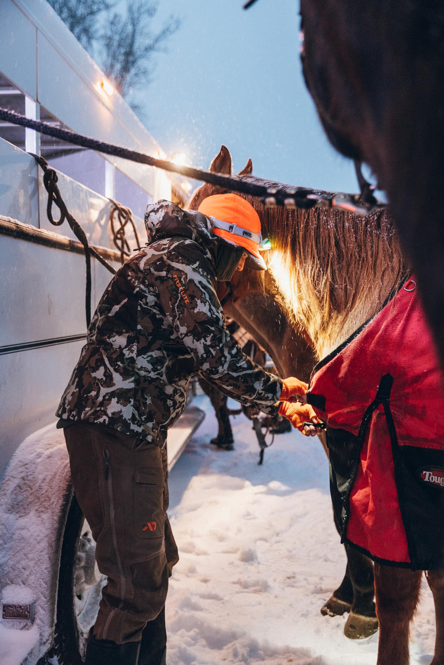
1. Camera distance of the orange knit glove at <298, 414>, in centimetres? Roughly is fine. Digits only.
201
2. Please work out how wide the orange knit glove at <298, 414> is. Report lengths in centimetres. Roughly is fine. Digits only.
9
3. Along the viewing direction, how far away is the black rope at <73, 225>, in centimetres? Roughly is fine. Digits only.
226
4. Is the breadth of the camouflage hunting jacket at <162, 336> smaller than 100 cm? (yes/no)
Yes.
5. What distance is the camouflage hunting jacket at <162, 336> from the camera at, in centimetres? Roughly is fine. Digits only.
177
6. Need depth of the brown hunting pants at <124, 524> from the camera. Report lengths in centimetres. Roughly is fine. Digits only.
170
